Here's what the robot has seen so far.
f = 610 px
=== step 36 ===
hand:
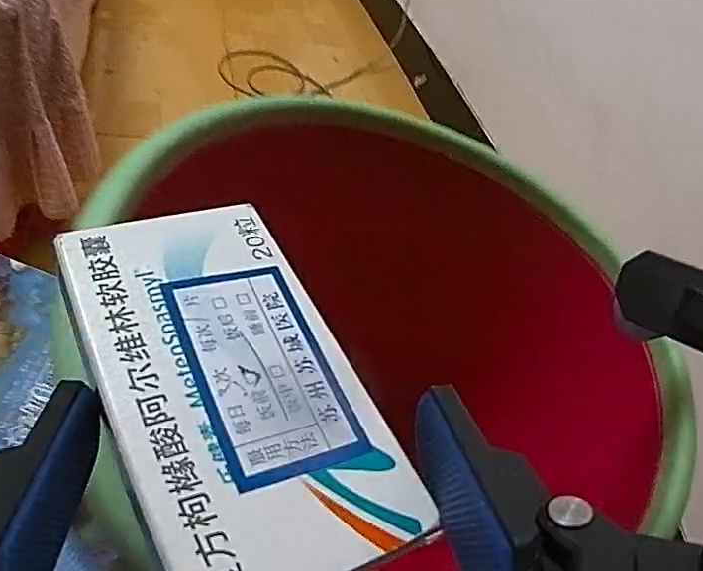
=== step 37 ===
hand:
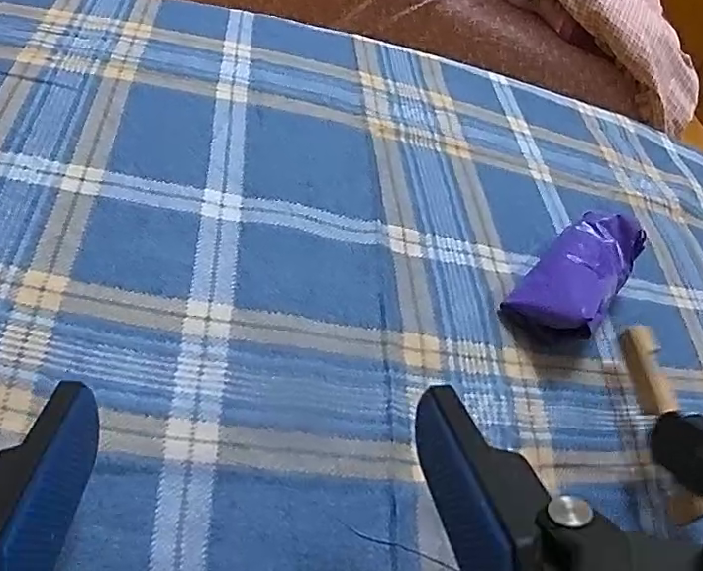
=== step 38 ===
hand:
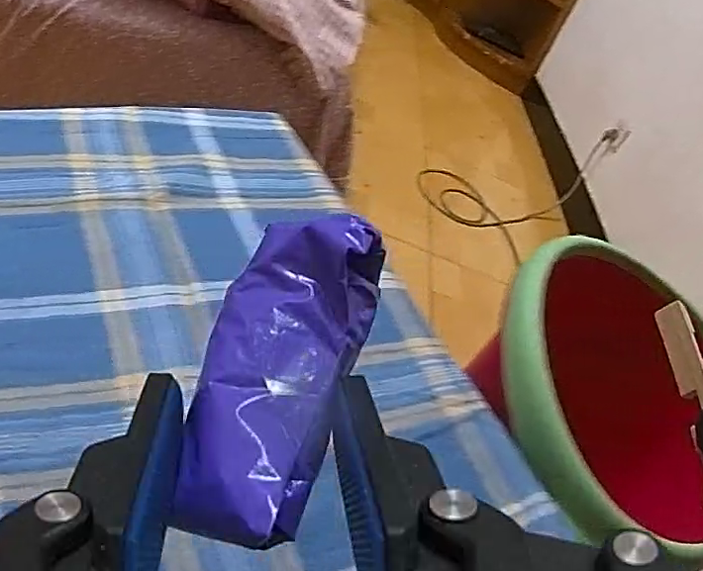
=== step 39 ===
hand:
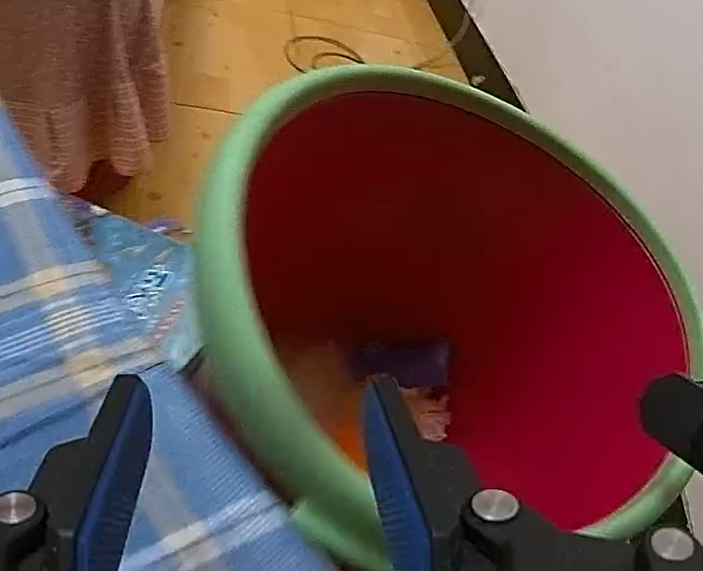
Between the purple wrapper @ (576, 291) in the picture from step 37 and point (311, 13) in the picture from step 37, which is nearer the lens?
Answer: The purple wrapper @ (576, 291) in the picture from step 37.
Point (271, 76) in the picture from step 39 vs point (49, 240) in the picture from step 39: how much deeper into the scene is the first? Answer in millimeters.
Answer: Roughly 1096 millimeters.
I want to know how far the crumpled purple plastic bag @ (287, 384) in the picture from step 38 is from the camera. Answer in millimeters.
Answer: Roughly 117 millimeters.
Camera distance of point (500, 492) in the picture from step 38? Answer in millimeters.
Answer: Roughly 277 millimeters.
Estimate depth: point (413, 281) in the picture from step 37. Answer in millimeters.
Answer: Roughly 208 millimeters.
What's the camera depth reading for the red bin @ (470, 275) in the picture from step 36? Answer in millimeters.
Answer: Roughly 327 millimeters.
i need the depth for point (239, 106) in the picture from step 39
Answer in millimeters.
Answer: Roughly 1200 millimeters.
